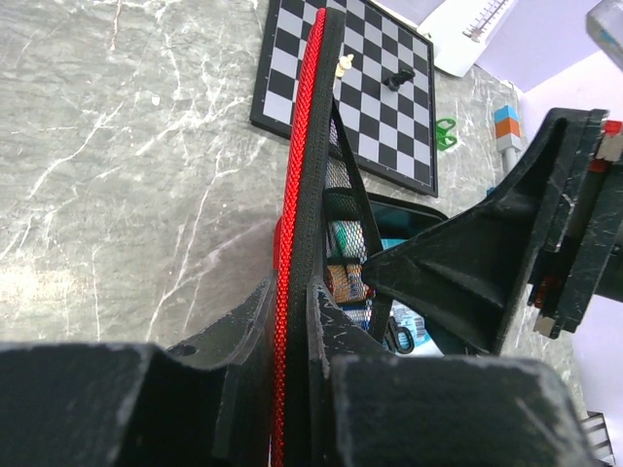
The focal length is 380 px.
**Identify whichever of pixel (583, 200) and pixel (47, 156) lies farther from the camera.**
pixel (47, 156)

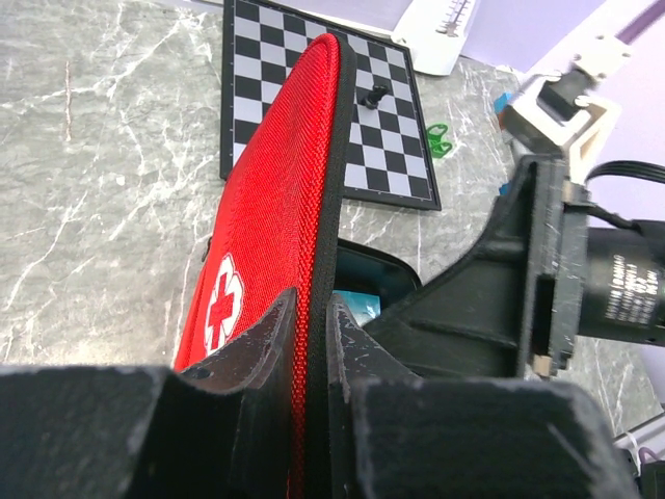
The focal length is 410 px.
**Identify whichever of pixel (290, 448) and pixel (41, 36) lies farther from the camera.**
pixel (41, 36)

